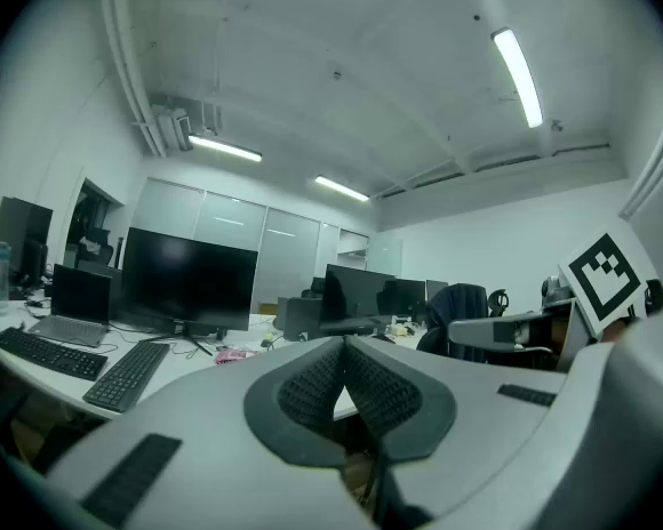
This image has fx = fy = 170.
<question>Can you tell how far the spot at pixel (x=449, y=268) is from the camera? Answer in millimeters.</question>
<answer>3136mm</answer>
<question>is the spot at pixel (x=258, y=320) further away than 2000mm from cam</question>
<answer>no</answer>
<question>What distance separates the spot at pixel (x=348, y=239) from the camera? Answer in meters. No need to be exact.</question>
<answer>4.62m</answer>
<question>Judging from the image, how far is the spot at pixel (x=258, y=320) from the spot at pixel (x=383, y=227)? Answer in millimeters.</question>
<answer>4529mm</answer>
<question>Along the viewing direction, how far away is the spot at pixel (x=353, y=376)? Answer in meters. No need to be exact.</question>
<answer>0.10m</answer>
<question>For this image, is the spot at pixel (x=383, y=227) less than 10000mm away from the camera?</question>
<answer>yes</answer>
